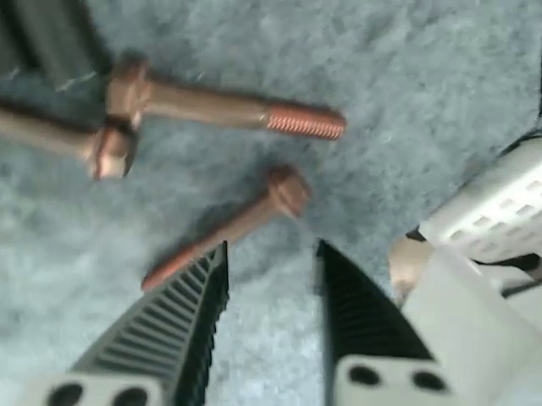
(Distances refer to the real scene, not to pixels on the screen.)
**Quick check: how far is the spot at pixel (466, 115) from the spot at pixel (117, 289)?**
About 15.2 centimeters.

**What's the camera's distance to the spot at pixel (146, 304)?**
The spot at pixel (146, 304) sits about 9.6 centimeters away.

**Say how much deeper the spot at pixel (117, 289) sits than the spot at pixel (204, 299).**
My estimate is 5.9 centimeters.

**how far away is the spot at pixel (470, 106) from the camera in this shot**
Depth: 13.9 centimeters.

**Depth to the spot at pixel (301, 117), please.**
12.5 centimeters, roughly.

